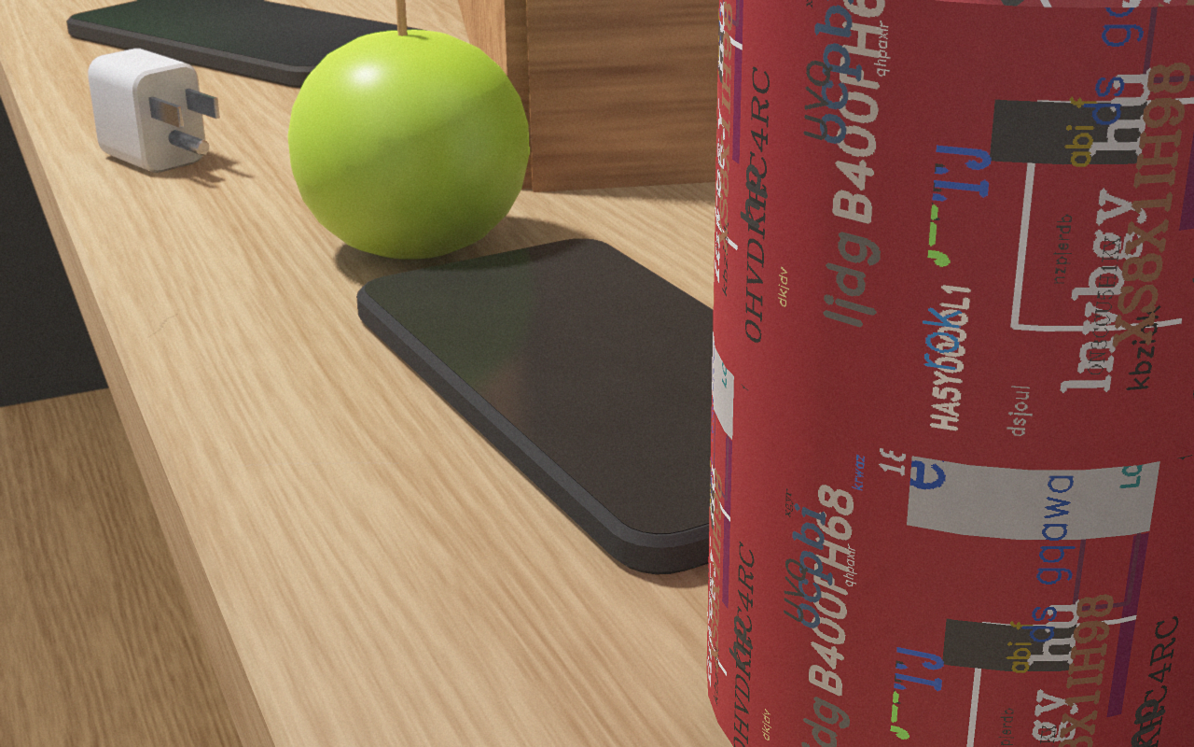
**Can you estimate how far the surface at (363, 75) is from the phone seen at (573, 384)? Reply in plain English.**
Going straight from the phone seen at (573, 384) to the surface at (363, 75) covers 11.0 centimeters.

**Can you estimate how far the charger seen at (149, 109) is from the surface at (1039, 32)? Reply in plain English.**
Going straight from the surface at (1039, 32) to the charger seen at (149, 109) covers 37.5 centimeters.

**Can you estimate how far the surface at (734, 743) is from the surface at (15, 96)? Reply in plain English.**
Going straight from the surface at (15, 96) to the surface at (734, 743) covers 45.6 centimeters.

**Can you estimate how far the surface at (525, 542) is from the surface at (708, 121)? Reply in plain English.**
Going straight from the surface at (708, 121) to the surface at (525, 542) covers 21.4 centimeters.

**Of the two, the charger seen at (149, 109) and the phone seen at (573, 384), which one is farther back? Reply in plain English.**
Measured from the camera, the farther of the charger seen at (149, 109) and the phone seen at (573, 384) is the charger.

